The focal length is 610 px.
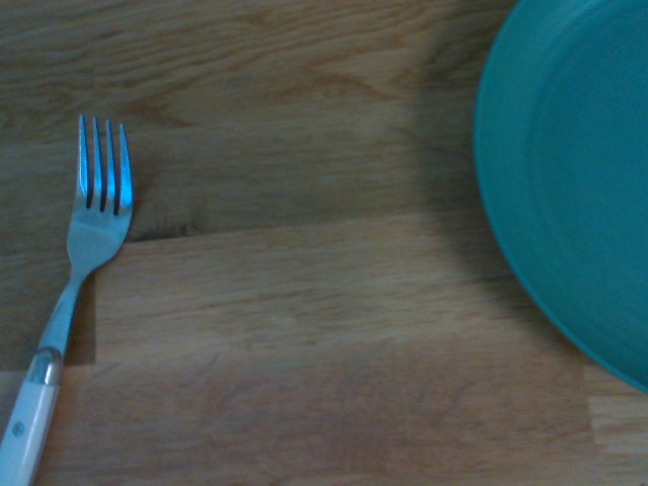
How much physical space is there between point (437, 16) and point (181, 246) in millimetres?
150

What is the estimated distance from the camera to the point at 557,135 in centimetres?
25.0

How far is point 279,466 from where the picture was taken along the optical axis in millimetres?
242

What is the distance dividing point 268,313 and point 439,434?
8.2 cm

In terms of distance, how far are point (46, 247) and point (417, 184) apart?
0.164 metres

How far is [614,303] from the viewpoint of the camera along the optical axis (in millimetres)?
235

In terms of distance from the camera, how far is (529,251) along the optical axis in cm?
23.7

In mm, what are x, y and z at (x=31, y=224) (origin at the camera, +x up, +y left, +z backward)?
(6, 130, -275)

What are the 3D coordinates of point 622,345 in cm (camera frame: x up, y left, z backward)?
(-4.0, -10.9, -22.8)

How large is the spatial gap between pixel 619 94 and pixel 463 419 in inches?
5.70

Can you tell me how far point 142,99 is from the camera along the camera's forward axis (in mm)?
280

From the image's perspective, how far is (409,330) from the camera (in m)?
0.246

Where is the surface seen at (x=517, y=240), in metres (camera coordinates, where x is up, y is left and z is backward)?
(-0.001, -0.074, -0.236)

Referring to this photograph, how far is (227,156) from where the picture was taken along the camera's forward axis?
0.270 m

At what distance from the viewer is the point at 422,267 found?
0.250 meters

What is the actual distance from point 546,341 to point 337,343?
81mm

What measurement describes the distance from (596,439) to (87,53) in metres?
0.272

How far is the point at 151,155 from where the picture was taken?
0.900ft
